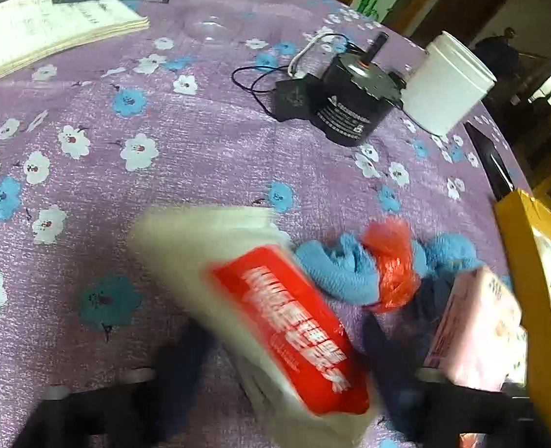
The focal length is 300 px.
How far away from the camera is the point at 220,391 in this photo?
4.28 inches

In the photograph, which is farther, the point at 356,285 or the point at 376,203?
the point at 376,203

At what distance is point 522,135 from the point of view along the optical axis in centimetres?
159.0

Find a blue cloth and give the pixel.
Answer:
(343, 269)

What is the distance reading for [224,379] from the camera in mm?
112

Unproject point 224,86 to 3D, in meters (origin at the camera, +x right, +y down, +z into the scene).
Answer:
(-0.038, -0.102, 0.206)

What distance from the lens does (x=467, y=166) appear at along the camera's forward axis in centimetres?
30.6

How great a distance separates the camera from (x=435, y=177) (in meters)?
0.247

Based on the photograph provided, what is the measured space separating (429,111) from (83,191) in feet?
1.070

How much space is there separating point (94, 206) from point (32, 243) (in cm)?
3.7

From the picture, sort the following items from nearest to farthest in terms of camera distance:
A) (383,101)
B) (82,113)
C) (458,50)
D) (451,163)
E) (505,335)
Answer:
(505,335), (82,113), (383,101), (458,50), (451,163)

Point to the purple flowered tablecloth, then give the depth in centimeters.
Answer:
[104,171], 13.9 centimeters

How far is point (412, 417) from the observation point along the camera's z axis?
0.065 m

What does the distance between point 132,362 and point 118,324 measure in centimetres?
1.7

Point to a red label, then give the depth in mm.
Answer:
(280, 324), 98 mm

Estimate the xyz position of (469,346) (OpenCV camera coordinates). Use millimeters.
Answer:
(86, 54, 106)

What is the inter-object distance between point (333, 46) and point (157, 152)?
0.279m

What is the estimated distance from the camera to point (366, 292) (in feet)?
0.415

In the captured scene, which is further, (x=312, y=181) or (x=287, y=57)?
(x=287, y=57)

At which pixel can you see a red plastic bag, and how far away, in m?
[392, 259], 0.131 m

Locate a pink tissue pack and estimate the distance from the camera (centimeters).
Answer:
(480, 324), 11.0 centimeters

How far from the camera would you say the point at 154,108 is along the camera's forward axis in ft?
0.562
